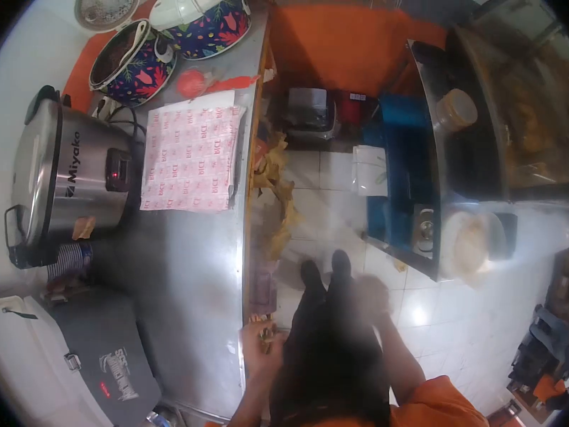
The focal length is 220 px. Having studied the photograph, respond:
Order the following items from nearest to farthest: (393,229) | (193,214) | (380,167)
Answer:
1. (193,214)
2. (393,229)
3. (380,167)

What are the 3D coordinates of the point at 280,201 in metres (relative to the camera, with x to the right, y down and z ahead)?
(-0.020, -0.059, 1.046)

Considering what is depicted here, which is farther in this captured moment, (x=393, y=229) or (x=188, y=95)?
(x=393, y=229)

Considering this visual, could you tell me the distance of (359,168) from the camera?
1103mm

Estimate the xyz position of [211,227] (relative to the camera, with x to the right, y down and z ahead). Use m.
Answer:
(-0.170, 0.033, 0.488)

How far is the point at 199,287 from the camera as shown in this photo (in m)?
0.512

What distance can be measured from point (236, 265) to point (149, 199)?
30.4 cm

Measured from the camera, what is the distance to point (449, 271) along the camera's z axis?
0.398 m

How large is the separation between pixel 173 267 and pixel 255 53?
641 millimetres

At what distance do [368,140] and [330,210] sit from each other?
463 millimetres

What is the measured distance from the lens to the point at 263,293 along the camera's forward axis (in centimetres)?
89.8

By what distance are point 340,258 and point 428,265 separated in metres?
0.787

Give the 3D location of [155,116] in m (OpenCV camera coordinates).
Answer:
(-0.374, -0.281, 0.504)

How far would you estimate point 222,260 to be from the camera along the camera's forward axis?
19.33 inches

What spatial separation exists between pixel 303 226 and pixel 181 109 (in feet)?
3.098

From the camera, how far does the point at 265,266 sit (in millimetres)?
918

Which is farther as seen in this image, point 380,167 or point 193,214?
point 380,167

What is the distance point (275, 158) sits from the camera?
40.79 inches

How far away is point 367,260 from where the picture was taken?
48.04 inches

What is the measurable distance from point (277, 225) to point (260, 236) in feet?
0.321

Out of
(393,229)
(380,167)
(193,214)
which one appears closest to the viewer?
(193,214)

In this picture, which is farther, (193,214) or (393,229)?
(393,229)

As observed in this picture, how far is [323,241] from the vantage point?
1.251 m
